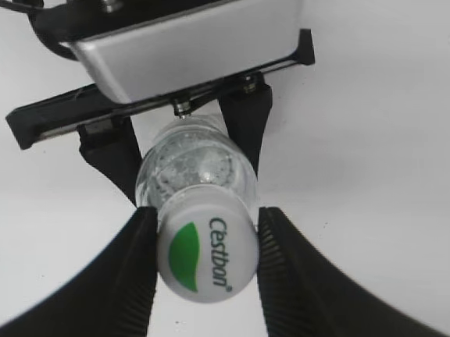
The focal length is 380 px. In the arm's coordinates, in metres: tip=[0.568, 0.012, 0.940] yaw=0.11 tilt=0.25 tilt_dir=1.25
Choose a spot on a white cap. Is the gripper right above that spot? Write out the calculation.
White cap: at (207, 253)
Going straight down, the gripper lands at: (209, 236)
Gap right in the image ≈ -0.002 m
Gap up in the image ≈ 0.000 m
Image right, in the arm's axes = (cos(yaw), sin(yaw)) = (cos(0.11), sin(0.11)) = (0.994, 0.110)
Image up, in the arm's axes = (-sin(yaw), cos(yaw)) = (-0.110, 0.994)
Move = gap right × image right + gap up × image up = -0.002 × (0.994, 0.110) + 0.000 × (-0.110, 0.994) = (-0.002, 0.000) m
Goal = tip + move = (0.568, 0.012) + (-0.002, 0.000) = (0.566, 0.012) m
Length of the move = √((-0.002)² + 0.000²) = 0.002 m
Lined up (within 0.02 m)? 0.002 < 0.02, so yes
